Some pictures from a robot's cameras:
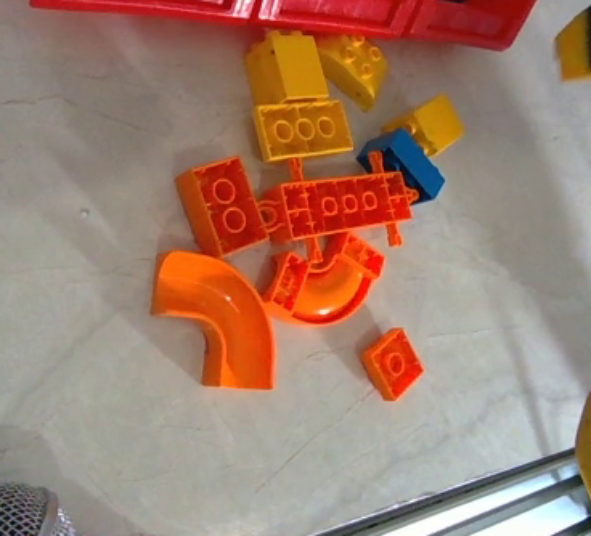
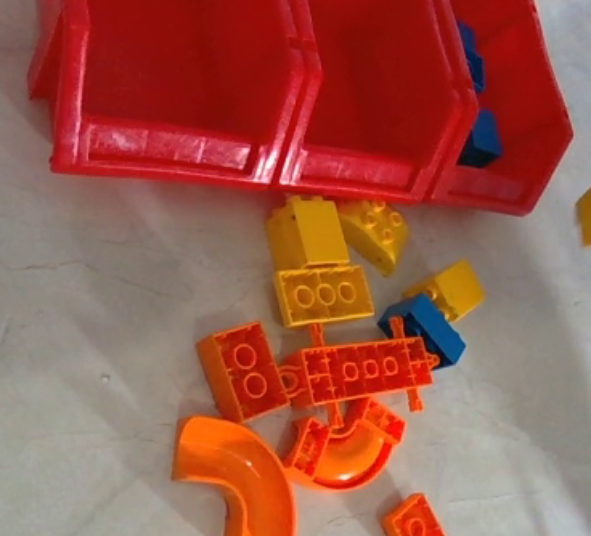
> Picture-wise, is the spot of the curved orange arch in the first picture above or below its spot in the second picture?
above
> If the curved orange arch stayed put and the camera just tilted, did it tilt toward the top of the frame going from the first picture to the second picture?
yes
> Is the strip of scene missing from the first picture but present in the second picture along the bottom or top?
top
